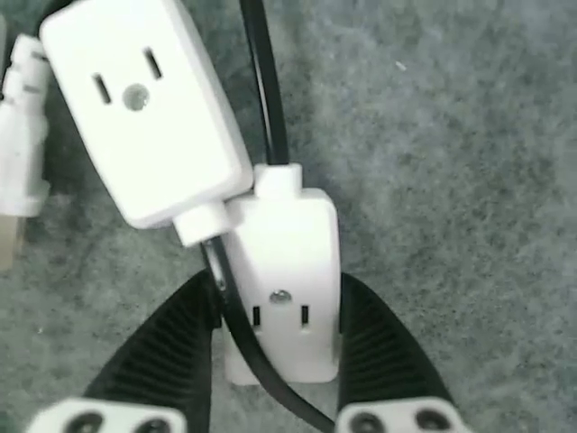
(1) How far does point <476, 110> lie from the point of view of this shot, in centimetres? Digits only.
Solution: 11.9
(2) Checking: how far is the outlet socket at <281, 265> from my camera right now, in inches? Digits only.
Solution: 4.7
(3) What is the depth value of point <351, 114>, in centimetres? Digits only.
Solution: 11.8
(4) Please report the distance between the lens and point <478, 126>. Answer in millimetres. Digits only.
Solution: 121
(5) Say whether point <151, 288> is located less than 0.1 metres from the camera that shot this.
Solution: no
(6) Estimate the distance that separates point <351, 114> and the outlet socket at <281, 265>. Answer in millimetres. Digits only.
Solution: 49
